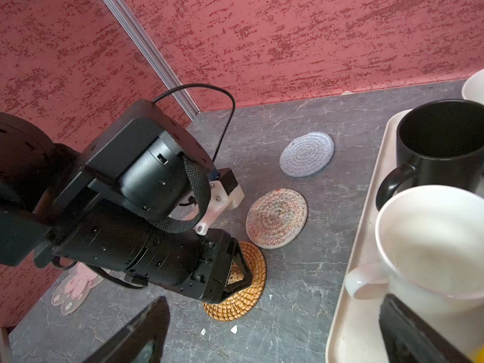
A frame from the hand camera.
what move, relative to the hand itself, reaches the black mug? Estimate: 20.0 cm to the right, 3.1 cm up and 17.5 cm forward.
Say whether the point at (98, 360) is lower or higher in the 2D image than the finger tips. The point at (98, 360) is lower in the 2D image.
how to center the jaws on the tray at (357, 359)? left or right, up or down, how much You'd go 8.5 cm to the right and 14.7 cm down.
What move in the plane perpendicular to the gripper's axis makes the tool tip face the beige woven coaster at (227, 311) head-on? 5.6 cm to the left and 18.1 cm down, then it's aligned.
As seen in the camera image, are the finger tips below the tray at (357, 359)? No.
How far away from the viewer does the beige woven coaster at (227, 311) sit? That's 28.7 cm.
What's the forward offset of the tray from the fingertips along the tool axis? Around 5.4 cm forward.
